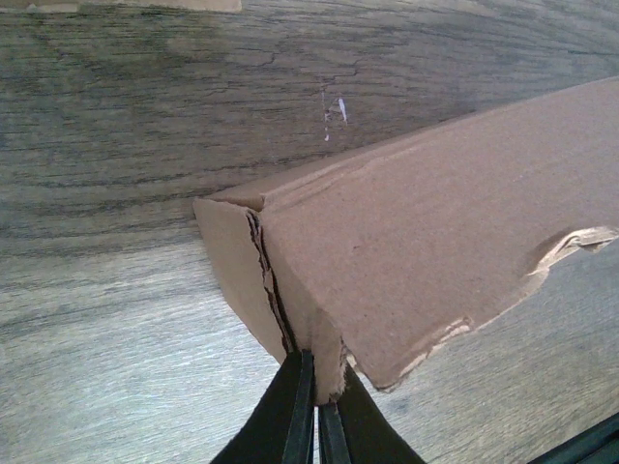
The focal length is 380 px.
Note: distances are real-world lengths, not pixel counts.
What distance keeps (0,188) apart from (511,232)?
0.576 ft

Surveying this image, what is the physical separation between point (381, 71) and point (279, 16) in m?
0.06

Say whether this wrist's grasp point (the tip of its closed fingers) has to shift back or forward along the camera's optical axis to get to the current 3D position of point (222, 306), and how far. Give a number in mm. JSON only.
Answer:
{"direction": "forward", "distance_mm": 82}

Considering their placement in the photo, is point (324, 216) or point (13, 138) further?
point (13, 138)

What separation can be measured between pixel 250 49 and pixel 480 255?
0.448 ft

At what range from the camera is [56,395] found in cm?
15.2

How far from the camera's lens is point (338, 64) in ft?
0.63

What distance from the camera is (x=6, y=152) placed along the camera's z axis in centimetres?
13.8

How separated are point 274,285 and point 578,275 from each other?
287mm

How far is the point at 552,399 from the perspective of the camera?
29.1cm

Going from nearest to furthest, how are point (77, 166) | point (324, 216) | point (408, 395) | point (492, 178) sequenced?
point (324, 216) → point (492, 178) → point (77, 166) → point (408, 395)

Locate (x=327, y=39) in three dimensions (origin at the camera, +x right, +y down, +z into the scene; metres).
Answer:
(0.007, -0.098, 0.187)

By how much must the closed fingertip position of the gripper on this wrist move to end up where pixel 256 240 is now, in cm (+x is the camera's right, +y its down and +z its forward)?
(-1.6, -3.3, 1.1)

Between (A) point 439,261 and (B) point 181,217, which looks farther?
(B) point 181,217

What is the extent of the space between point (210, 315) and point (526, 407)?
0.814 ft

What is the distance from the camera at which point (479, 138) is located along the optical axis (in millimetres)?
144

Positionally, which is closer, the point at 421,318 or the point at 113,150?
the point at 421,318

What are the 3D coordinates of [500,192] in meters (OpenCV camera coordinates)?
(0.060, -0.014, 0.121)

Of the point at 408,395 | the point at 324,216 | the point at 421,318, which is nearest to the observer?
the point at 421,318

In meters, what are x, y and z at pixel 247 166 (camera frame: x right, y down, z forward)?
(-0.031, -0.032, 0.176)

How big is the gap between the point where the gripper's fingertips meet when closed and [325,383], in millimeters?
18

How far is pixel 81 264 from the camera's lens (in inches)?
5.95

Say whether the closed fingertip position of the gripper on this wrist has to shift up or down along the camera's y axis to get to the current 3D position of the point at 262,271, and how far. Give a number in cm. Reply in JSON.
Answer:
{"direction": "up", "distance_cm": 2.4}

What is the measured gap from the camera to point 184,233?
16.7 cm

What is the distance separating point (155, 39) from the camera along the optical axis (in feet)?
0.51

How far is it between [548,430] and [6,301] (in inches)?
14.16

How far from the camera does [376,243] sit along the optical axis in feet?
0.33
